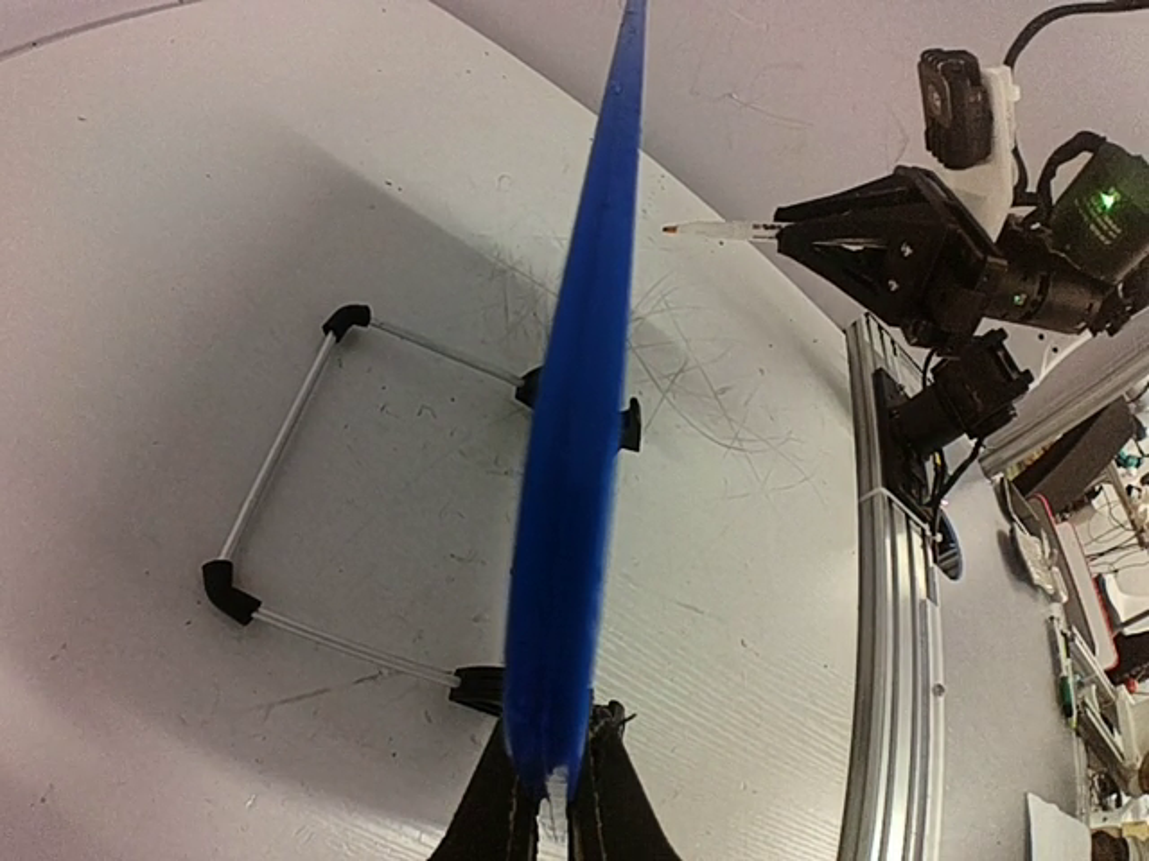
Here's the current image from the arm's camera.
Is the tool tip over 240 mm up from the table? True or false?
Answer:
false
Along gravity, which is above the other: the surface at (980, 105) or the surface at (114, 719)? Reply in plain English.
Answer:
The surface at (980, 105) is higher.
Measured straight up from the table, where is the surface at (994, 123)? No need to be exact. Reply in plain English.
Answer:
It's 259 mm up.
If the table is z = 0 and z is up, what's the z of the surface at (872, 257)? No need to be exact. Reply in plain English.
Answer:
Its height is 164 mm.
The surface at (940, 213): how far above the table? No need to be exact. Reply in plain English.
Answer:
It's 208 mm up.
